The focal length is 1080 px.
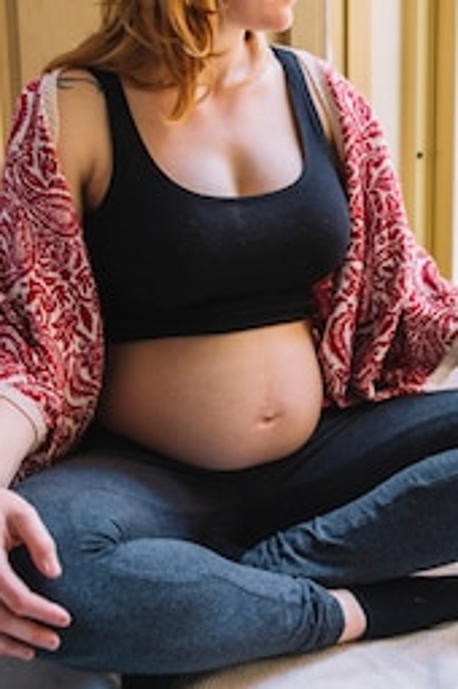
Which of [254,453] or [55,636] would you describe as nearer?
[55,636]

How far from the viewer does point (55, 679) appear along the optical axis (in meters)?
1.19

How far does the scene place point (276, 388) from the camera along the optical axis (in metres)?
1.21

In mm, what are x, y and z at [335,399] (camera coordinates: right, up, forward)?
(129, -65, 1317)

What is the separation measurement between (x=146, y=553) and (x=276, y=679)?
21 centimetres

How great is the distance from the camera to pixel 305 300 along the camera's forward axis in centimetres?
126

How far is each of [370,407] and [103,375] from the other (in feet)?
1.09

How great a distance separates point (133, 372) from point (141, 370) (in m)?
0.01

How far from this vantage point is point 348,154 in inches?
49.9

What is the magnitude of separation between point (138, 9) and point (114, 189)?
203 millimetres

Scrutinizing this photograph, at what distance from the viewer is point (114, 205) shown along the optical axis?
3.76 feet

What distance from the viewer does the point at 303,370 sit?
124 cm

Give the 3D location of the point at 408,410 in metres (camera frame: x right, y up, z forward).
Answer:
(0.21, -0.08, 1.28)

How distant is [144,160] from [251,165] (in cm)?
13

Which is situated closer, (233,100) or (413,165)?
(233,100)

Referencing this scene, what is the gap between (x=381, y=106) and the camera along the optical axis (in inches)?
76.6

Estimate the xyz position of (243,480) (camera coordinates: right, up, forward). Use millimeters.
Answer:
(17, -151, 1239)

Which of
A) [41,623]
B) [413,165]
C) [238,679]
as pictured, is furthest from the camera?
[413,165]

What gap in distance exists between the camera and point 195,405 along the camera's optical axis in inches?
46.5

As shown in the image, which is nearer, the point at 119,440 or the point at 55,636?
the point at 55,636

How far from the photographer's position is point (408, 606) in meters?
1.21

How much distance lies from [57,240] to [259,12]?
0.34 meters

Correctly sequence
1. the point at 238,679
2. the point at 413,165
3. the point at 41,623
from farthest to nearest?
the point at 413,165, the point at 238,679, the point at 41,623
